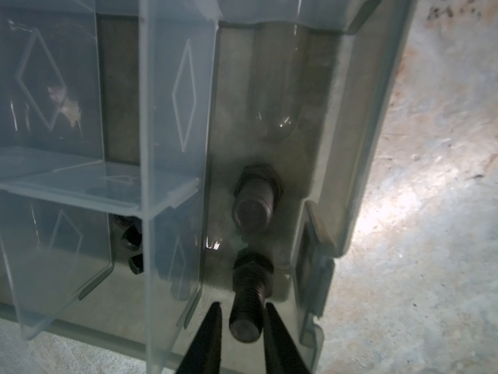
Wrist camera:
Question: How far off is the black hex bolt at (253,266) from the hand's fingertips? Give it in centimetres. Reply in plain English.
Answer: From the end effector fingertips to the black hex bolt at (253,266) it is 2.4 centimetres.

